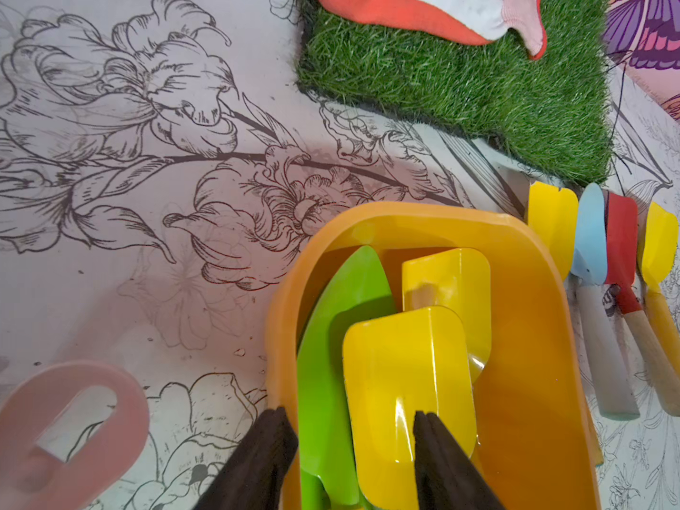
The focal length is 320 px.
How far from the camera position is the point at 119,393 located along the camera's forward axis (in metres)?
0.10

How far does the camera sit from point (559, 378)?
0.523 feet

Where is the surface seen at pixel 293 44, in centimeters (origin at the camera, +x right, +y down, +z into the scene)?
(-2.8, -11.8, 19.1)

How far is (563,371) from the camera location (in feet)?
0.52

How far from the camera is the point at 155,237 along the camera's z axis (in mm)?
147

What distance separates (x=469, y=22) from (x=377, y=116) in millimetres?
82

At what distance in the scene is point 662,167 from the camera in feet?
1.42

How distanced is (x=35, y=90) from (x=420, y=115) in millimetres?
198

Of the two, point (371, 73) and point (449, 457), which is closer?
point (449, 457)

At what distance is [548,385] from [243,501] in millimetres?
161

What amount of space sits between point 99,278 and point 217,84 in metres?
0.10

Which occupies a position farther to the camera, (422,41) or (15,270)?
(422,41)

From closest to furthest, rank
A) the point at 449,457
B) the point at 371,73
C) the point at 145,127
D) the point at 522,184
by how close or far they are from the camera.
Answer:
1. the point at 449,457
2. the point at 145,127
3. the point at 371,73
4. the point at 522,184

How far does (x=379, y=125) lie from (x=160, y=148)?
12.9 cm

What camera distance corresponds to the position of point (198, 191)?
0.16 m

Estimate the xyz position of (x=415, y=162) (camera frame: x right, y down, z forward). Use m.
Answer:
(0.053, -0.061, 0.222)

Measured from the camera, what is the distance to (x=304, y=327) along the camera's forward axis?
134mm

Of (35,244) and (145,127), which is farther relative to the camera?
(145,127)

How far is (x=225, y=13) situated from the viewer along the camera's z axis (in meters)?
0.17

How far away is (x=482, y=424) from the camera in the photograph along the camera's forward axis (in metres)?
0.19

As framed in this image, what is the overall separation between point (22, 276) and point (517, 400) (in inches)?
9.21

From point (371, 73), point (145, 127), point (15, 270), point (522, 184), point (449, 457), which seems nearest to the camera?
point (449, 457)

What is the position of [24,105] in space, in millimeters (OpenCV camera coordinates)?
(-126, -56, 133)
